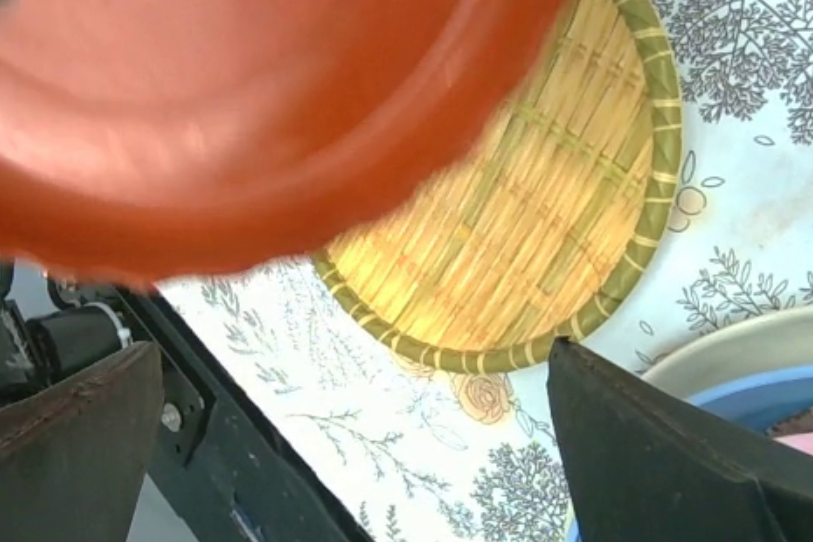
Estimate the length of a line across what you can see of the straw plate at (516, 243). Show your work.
True span: about 15.5 cm
Edge pixels: (400, 354), (672, 51)
Span in the image = sqrt((672 - 400)^2 + (354 - 51)^2) = 407 px
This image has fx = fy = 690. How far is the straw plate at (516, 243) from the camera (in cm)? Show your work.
Distance from the camera = focal length * true span / span in the image = 690 * 15.5 / 407 = 26.3 cm
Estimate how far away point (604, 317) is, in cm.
23.1
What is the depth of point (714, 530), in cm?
7.9
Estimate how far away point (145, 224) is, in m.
0.148
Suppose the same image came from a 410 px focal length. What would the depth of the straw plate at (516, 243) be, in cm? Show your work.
Distance from the camera = focal length * true span / span in the image = 410 * 15.5 / 407 = 15.6 cm
